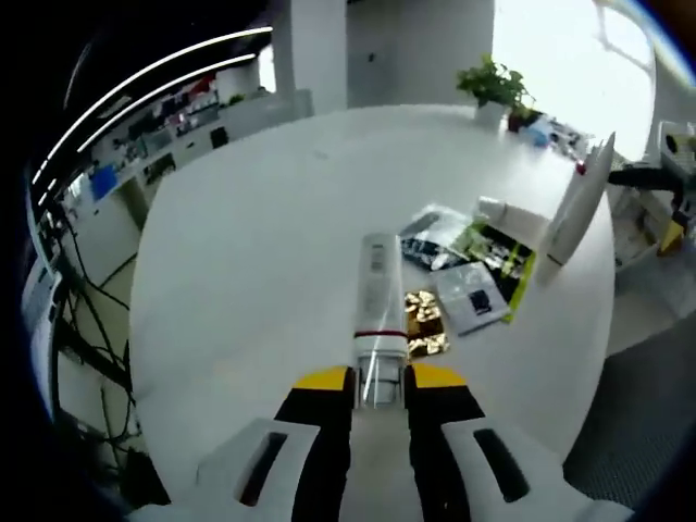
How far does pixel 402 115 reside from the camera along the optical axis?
789 millimetres

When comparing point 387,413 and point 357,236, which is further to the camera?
point 357,236

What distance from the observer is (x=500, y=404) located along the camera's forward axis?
131 mm

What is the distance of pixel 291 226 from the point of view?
27.7cm

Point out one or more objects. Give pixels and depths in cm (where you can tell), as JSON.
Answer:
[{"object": "slim white tube", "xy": [374, 299], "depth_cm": 13.1}, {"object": "green-edged packet", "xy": [502, 253], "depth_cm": 23.1}, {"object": "potted plant", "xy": [493, 84]}, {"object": "dark silver pouch", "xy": [433, 236], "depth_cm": 25.3}, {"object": "grey card", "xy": [469, 296], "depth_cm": 19.5}, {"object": "gold foil sachet", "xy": [425, 323], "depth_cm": 18.3}]

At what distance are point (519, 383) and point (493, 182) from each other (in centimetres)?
35.6

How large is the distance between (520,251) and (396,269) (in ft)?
0.610

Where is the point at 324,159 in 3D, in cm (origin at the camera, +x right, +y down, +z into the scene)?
(-9.5, -22.5, 43.5)

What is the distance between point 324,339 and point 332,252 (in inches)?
3.92

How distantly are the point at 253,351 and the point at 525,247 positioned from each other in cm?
31.3

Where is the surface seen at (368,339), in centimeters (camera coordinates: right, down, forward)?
(-0.1, 3.7, 11.5)

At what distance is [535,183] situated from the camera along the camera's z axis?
0.386 metres

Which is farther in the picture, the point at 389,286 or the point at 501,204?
the point at 501,204

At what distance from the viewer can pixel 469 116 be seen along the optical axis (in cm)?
92.3

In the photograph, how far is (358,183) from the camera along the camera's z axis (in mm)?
351

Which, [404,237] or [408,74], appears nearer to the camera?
[404,237]

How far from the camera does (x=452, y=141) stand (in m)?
0.532

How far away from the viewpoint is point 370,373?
105 mm
